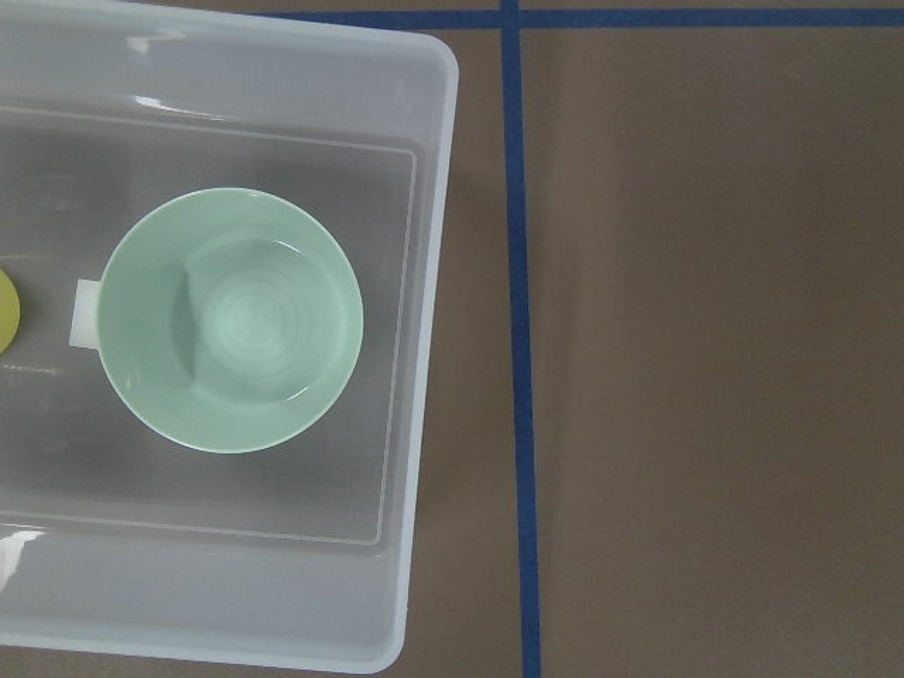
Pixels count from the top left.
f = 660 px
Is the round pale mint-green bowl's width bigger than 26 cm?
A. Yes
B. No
B
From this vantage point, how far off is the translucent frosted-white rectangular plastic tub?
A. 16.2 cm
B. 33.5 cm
B
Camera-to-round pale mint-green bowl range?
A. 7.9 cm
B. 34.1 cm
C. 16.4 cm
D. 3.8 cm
B
